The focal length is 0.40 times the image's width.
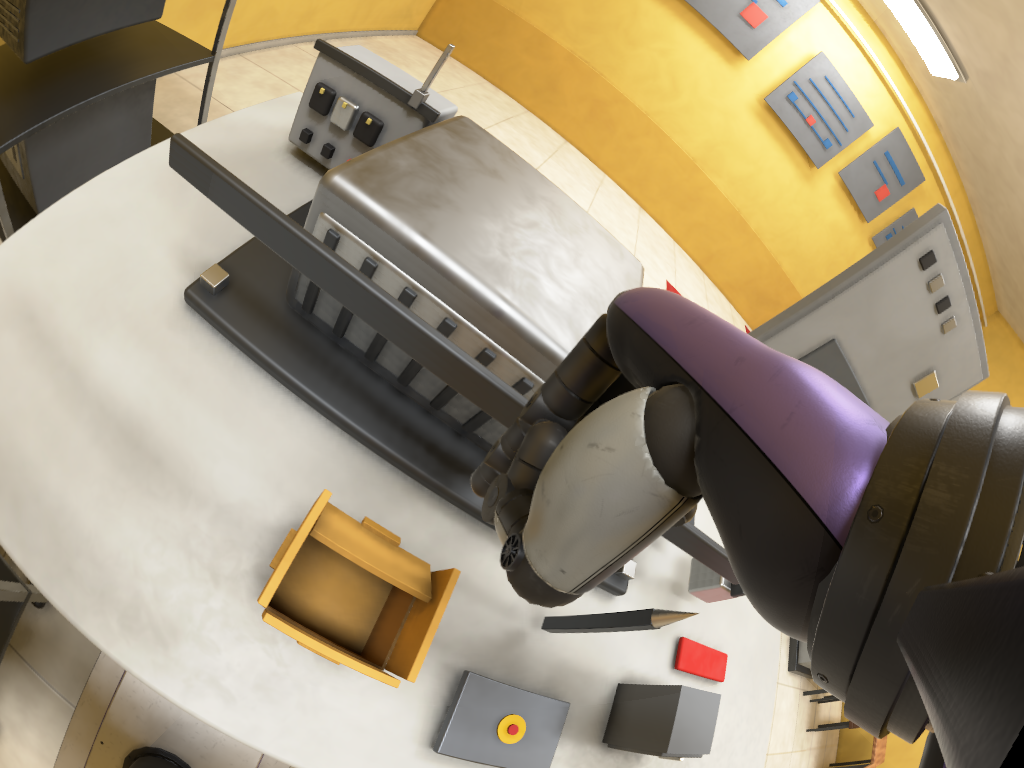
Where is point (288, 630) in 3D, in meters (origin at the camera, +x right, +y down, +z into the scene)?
(-0.175, 0.193, 0.250)

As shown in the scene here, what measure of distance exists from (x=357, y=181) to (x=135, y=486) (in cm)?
41.5

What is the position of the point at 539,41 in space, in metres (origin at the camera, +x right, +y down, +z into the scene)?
(0.307, -3.820, 3.495)

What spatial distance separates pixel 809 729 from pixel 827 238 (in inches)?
214.36

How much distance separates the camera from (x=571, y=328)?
444mm

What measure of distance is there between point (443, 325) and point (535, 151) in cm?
382.0

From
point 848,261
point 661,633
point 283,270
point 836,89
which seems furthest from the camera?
point 848,261

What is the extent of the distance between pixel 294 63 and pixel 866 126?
5.645 metres

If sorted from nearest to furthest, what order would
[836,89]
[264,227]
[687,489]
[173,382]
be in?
[687,489], [264,227], [173,382], [836,89]

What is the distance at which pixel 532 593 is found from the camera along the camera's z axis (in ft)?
0.500

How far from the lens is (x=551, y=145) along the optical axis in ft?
12.777

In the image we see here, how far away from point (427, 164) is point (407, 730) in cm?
68.2

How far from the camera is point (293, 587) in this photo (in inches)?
14.95

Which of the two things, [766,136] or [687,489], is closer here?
[687,489]

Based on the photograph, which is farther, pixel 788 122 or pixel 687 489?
pixel 788 122

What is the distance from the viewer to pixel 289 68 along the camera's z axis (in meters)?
2.099

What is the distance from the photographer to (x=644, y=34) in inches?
124.29

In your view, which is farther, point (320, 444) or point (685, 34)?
point (685, 34)

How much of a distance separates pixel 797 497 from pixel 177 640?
1.707 feet

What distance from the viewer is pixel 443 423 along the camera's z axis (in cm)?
57.0

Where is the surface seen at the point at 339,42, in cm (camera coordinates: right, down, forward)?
(-159.7, -316.1, 266.4)

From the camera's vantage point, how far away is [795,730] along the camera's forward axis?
6.590ft

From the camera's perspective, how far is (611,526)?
12.9cm
